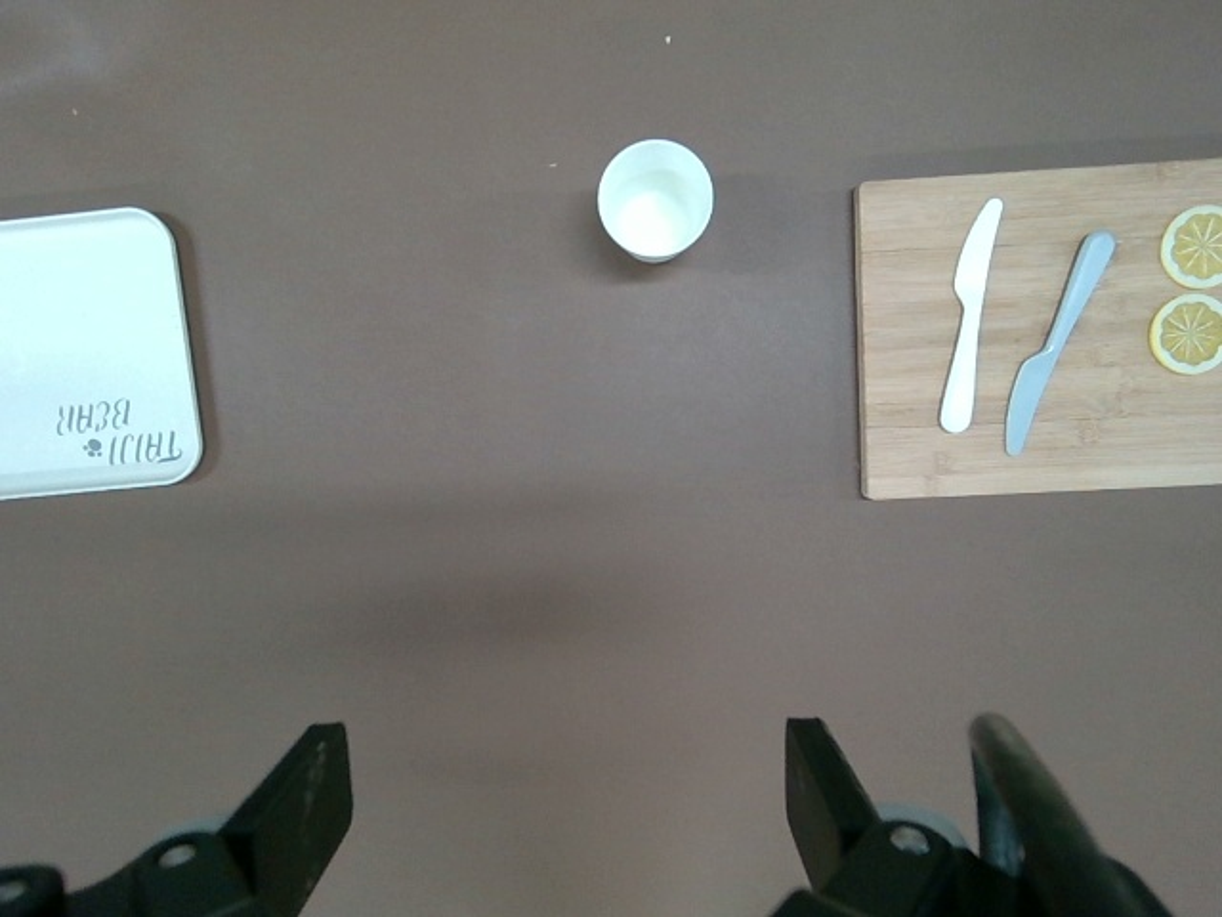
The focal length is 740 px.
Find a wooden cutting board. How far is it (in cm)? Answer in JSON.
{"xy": [1121, 421], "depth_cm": 55.2}
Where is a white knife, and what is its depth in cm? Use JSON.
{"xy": [978, 249], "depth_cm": 54.5}
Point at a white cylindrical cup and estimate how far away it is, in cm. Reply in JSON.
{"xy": [655, 190], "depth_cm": 55.7}
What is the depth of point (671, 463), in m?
0.582
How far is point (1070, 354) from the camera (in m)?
0.549
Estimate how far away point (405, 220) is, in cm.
57.6
